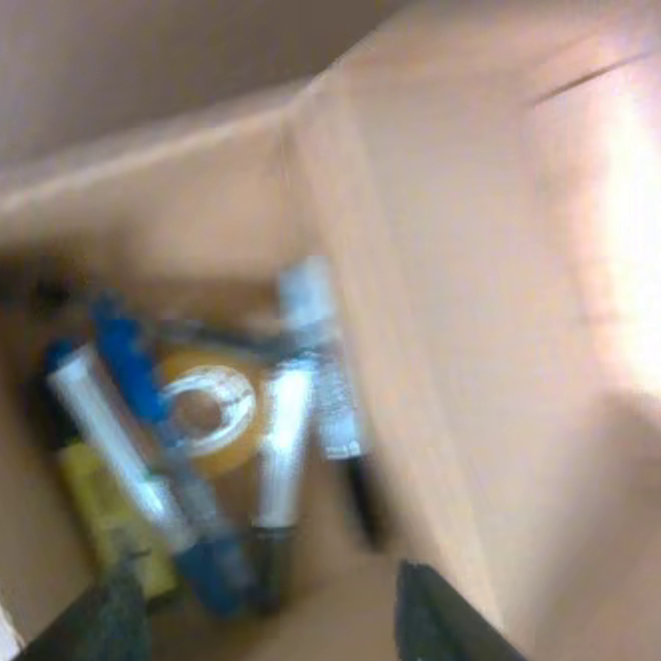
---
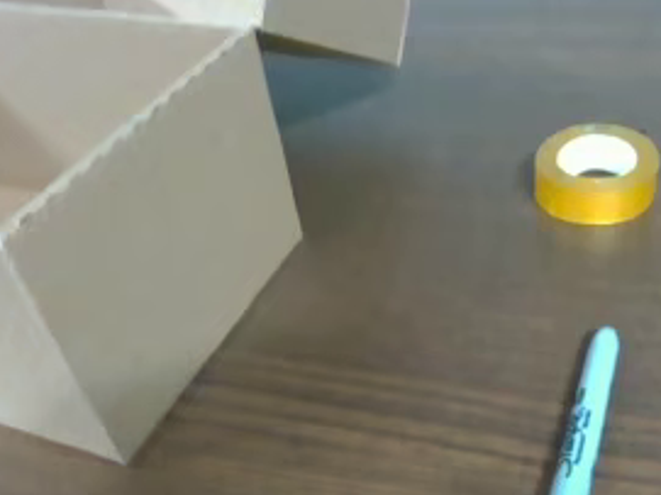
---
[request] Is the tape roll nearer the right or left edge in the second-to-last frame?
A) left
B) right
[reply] A
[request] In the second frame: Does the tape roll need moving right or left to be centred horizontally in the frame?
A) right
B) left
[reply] B
